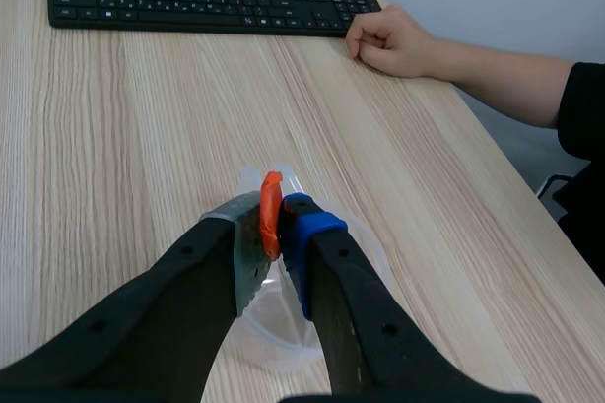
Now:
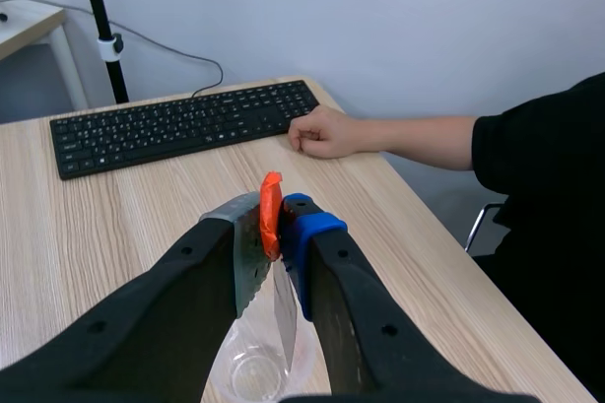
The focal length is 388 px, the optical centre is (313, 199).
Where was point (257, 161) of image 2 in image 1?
[305, 60]
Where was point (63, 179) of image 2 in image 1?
[53, 26]
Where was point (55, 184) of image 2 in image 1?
[42, 29]
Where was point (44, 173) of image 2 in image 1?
[30, 13]
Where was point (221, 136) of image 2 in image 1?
[263, 21]
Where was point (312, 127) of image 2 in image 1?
[381, 28]
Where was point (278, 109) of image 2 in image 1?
[335, 9]
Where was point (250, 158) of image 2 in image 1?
[296, 55]
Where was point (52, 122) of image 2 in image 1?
out of view
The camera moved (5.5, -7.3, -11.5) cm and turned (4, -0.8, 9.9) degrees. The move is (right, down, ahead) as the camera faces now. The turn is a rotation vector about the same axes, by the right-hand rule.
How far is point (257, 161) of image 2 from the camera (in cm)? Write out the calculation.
In image 1: (305, 60)
Lens distortion: small
With the camera's turn undone = (305, 60) rotated by (-4, 0.8, -9.9) degrees = (290, 93)
Parallax in y = 93 - 161 = -68 px
Pixels from centre = 93 - 199 = -106 px
Depth = (focal length * move down - pixels from centre * move ahead) / parallax = (388 * (-7.3) - (-106) * (-11.5)) / (-68) = (-2832.4 - 1219) / (-68) = -4051.4 / (-68) = 59.6 cm
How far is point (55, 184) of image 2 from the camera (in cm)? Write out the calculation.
In image 1: (42, 29)
Lens distortion: small
With the camera's turn undone = (42, 29) rotated by (-4, 0.8, -9.9) degrees = (34, 108)
Parallax in y = 108 - 184 = -76 px
Pixels from centre = 108 - 199 = -91 px
Depth = (focal length * move down - pixels from centre * move ahead) / parallax = (388 * (-7.3) - (-91) * (-11.5)) / (-76) = (-2832.4 - 1046.5) / (-76) = -3878.9 / (-76) = 51.0 cm
